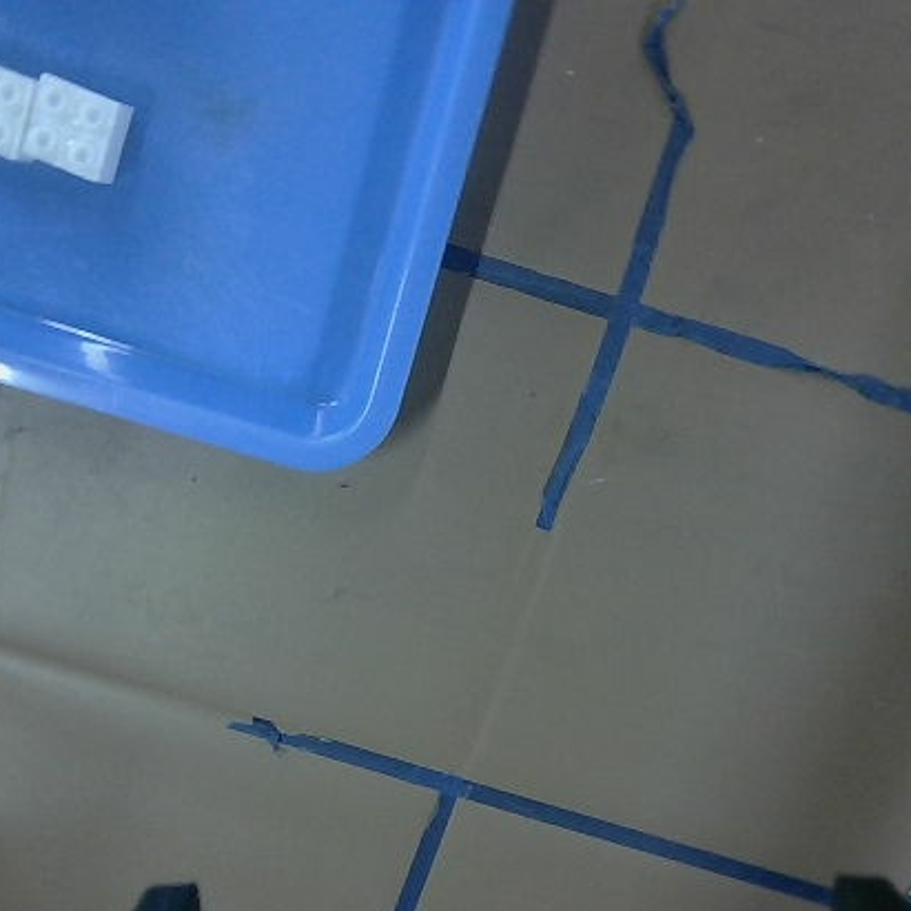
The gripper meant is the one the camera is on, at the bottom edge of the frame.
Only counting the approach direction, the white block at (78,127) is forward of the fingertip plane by 26.7 centimetres.
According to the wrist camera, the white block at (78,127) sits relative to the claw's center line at 18.9 centimetres up.
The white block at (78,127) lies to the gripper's left.
